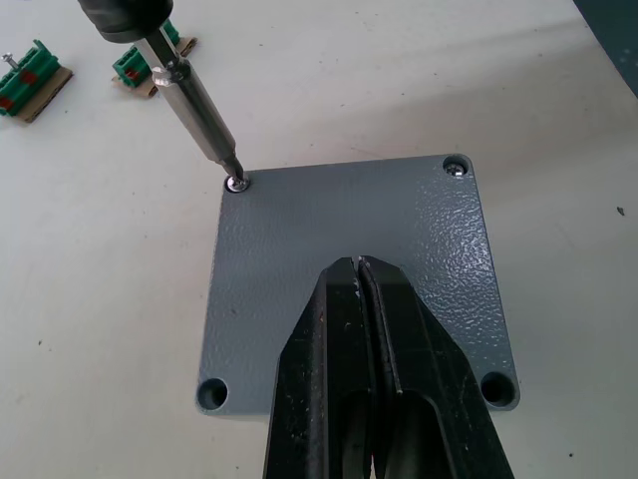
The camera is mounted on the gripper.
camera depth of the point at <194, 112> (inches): 4
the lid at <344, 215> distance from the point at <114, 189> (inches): 6
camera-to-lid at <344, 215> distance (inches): 4
